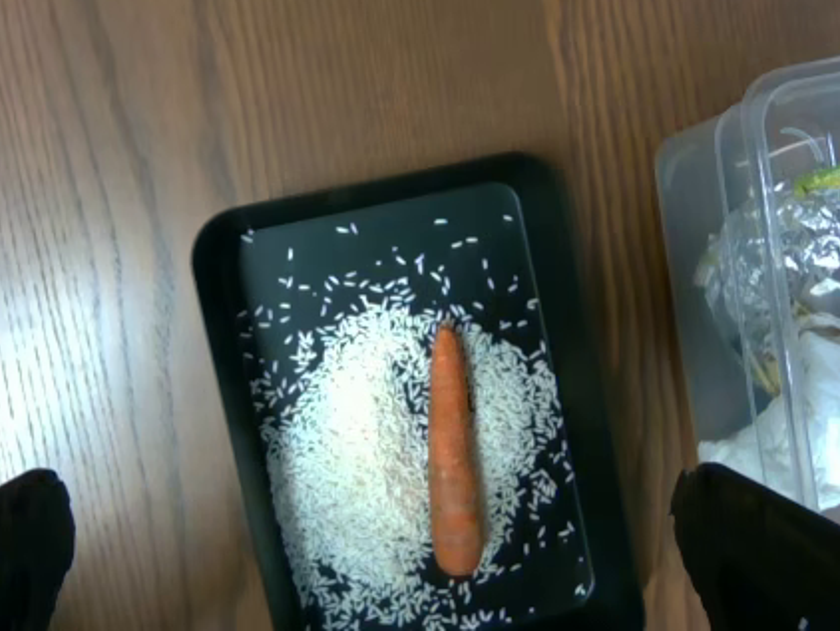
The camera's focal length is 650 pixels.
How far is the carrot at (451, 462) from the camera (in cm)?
35.2
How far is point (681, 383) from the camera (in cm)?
37.6
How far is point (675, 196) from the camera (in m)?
0.360
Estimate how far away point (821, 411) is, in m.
0.346
